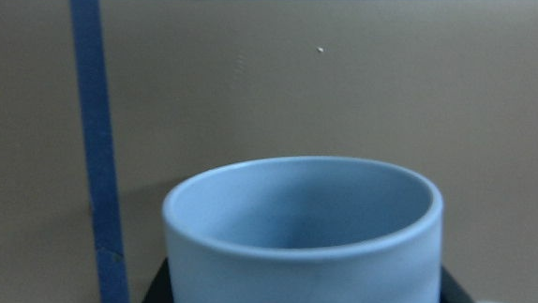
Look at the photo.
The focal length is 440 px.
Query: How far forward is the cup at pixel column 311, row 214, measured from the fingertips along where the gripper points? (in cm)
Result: 0.6 cm
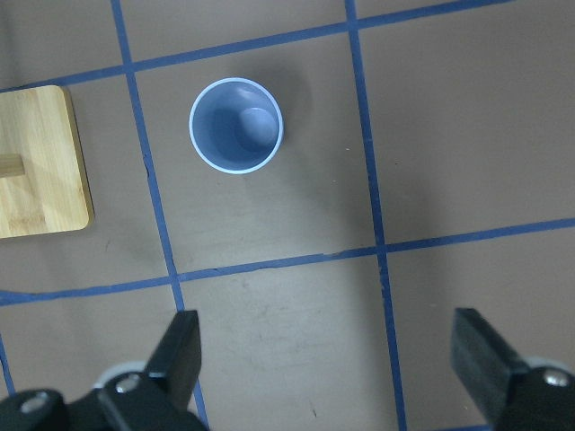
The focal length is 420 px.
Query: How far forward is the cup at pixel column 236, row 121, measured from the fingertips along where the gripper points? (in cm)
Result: 30.5 cm
